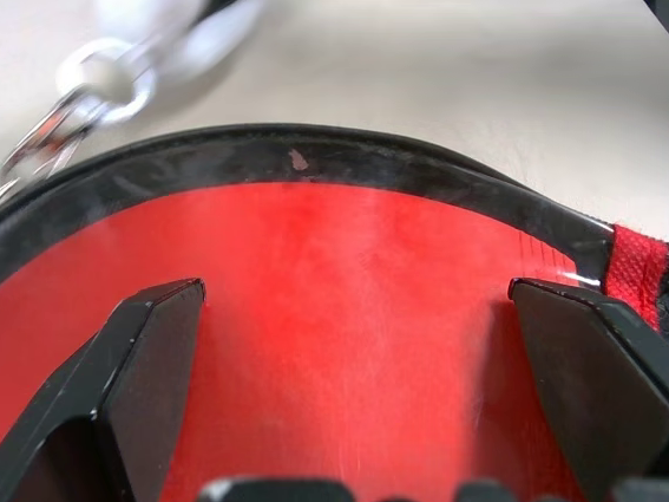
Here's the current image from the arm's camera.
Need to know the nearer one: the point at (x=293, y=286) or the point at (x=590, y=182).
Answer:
The point at (x=293, y=286).
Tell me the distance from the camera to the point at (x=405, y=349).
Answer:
About 4.0 inches.
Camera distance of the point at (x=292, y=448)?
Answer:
About 3.5 inches.
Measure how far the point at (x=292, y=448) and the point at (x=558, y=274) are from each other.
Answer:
About 2.8 inches.
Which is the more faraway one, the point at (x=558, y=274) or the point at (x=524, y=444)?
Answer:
The point at (x=558, y=274).
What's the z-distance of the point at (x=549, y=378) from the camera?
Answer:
About 3.5 inches.
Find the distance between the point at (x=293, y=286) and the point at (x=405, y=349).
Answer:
About 1.2 inches.
